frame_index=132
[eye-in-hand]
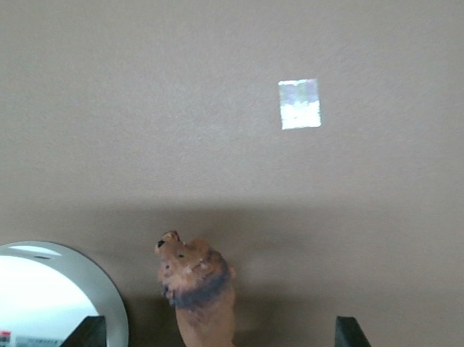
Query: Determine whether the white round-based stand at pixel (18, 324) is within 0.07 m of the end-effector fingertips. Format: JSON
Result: {"result": false}
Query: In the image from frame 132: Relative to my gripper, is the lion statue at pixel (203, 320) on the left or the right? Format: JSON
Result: {"result": "left"}
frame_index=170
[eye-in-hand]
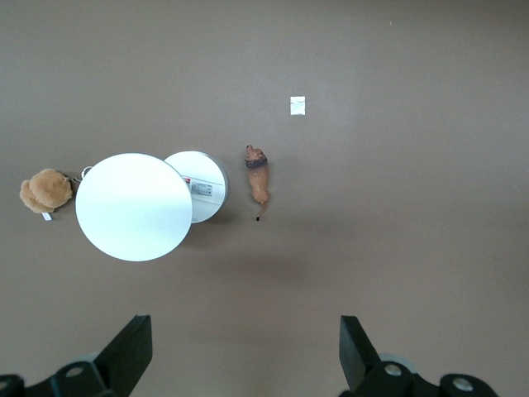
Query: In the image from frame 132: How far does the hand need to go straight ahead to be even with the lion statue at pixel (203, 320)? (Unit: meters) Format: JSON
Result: {"result_m": 0.022}
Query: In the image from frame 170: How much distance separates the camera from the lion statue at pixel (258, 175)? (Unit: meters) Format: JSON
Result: {"result_m": 0.495}
